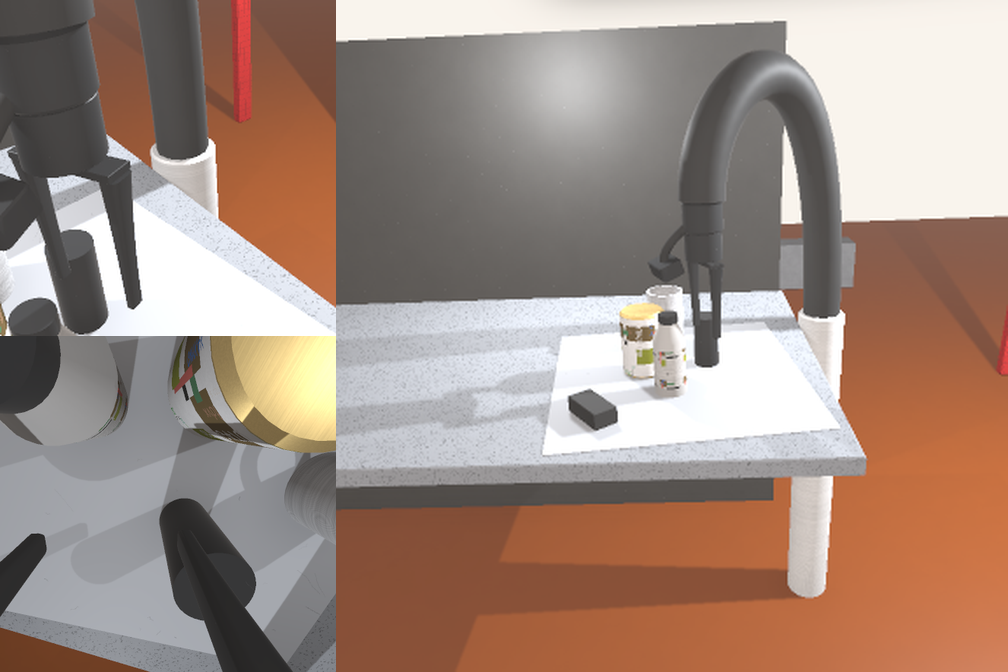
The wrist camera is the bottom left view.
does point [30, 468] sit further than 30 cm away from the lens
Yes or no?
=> no
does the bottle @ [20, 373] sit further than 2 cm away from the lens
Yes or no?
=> yes
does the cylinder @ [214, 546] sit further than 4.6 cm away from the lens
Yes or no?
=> yes
